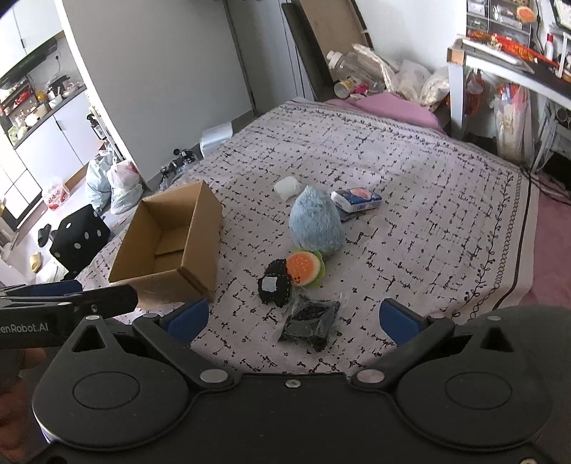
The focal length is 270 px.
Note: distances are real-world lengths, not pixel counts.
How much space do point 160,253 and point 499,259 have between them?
60.2 centimetres

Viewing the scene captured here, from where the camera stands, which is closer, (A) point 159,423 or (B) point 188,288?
(A) point 159,423

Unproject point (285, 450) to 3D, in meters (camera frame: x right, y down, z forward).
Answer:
(-0.001, 0.038, 0.036)

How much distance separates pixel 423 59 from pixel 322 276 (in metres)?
0.978

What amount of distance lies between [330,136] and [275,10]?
1038mm

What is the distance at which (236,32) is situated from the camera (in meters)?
1.287

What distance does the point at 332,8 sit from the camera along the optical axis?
0.738 metres

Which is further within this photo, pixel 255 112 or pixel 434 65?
pixel 255 112

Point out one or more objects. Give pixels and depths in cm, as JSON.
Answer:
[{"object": "bed", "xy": [446, 221], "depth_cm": 39.2}]

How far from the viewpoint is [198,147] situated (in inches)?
59.77

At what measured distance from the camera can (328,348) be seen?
1.034 feet

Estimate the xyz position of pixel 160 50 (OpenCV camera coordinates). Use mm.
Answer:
(-717, -1006, 1053)

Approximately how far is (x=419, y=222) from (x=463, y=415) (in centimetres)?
40.3

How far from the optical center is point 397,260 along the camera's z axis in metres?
0.364

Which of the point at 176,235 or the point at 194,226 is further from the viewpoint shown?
the point at 176,235

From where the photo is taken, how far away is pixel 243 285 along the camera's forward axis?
395 mm

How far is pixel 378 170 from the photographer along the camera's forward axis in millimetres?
502

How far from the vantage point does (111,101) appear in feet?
3.324
